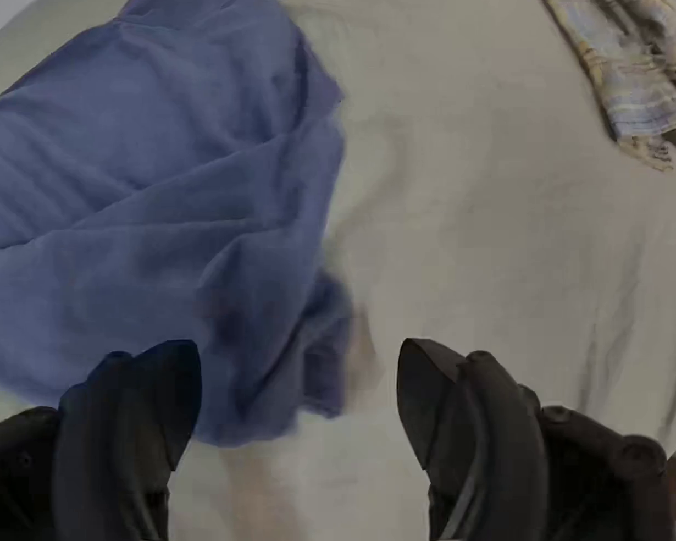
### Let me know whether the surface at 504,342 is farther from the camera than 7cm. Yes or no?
Yes

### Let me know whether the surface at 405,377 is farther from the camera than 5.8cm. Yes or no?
Yes

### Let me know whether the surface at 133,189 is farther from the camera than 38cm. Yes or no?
No

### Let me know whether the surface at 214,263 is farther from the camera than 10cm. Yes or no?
Yes

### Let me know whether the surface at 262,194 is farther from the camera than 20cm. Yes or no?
No

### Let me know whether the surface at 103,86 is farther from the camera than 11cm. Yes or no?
Yes

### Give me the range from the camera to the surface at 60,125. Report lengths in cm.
17.1cm

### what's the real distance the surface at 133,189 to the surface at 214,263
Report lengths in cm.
7.0cm

